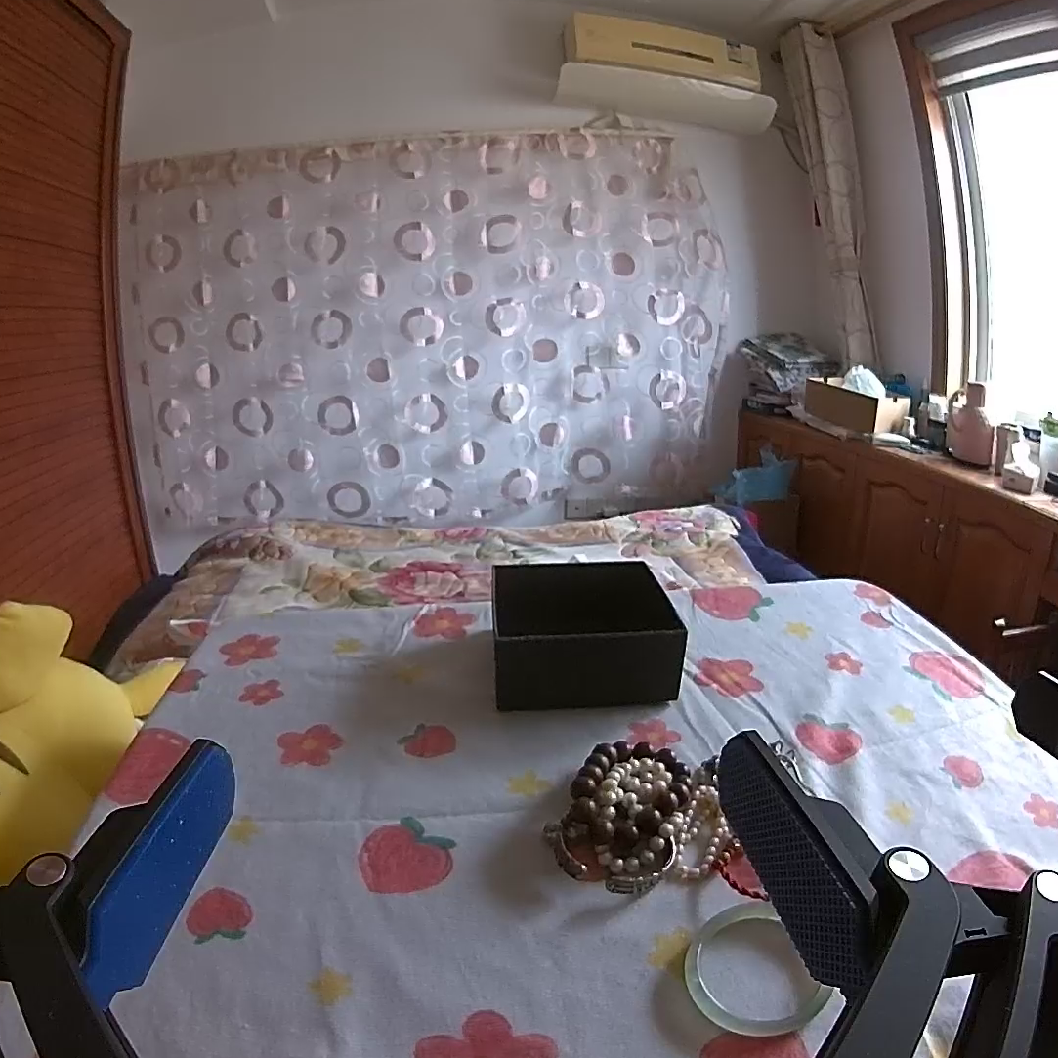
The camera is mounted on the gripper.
> Suppose two grippers wait at opposite side edges of the image. Which one, right or left, has the longer reach to the yellow plush toy?
Right
> Would turning the camera to the right make the yellow plush toy drift toward the edge of the frame?
Yes
> From which side should air be blown at the wooden sideboard @ 925,527 to move it away from the photo's middle, left or right?
Left
